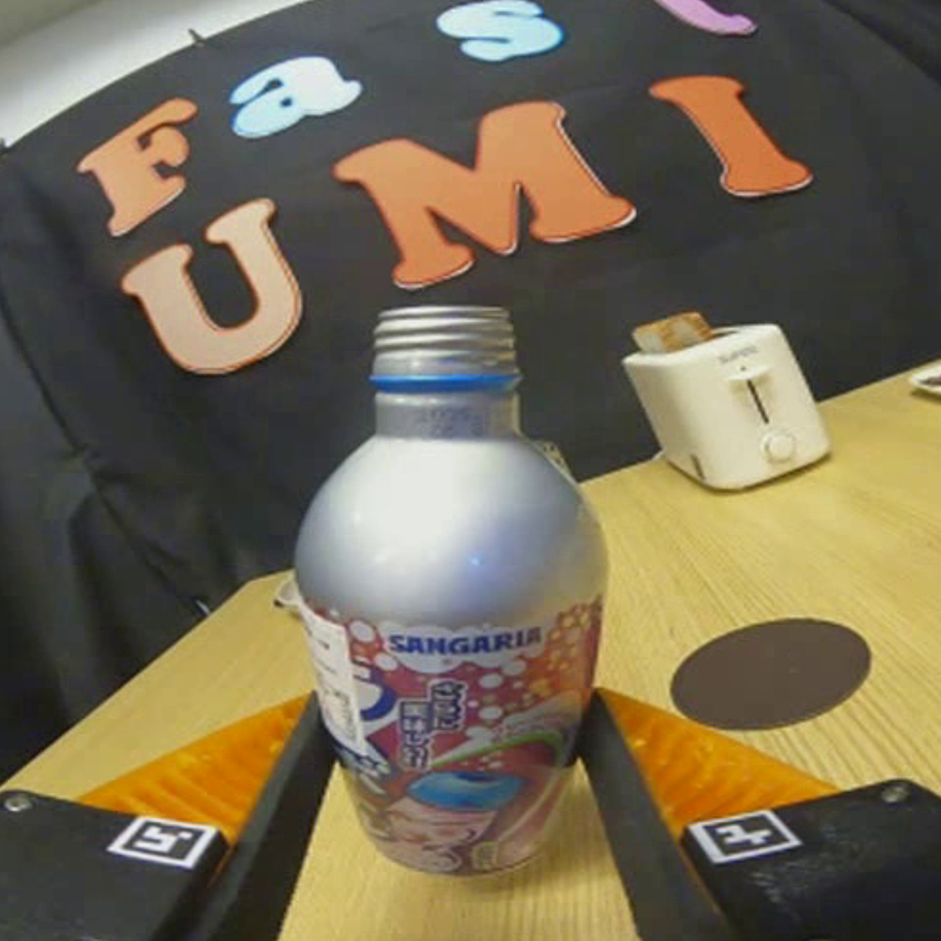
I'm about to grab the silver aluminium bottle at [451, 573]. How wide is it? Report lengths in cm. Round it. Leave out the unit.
6
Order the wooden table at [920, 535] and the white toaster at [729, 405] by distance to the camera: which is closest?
wooden table
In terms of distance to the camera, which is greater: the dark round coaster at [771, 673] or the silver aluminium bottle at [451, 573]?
dark round coaster
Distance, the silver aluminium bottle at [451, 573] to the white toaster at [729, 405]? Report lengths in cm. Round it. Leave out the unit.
41
